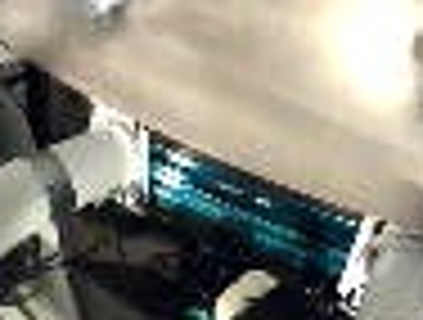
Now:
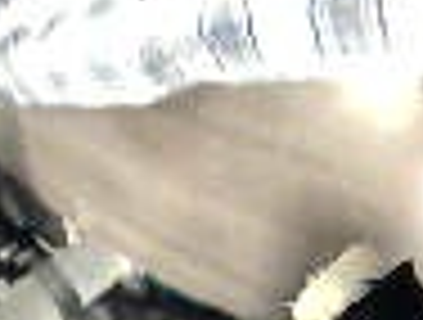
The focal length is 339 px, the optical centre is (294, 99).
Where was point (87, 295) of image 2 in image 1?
[87, 191]
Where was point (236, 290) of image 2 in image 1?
[304, 141]
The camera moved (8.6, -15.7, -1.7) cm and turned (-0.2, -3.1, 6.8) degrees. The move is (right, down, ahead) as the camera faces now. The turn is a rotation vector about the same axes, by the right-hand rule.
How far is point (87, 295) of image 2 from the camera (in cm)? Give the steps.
In image 1: (87, 191)
Lens distortion: too large to triangulate
Depth by eye ≈ 43.9 cm
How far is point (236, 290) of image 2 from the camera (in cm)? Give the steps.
In image 1: (304, 141)
Lens distortion: too large to triangulate
Depth by eye ≈ 30.8 cm
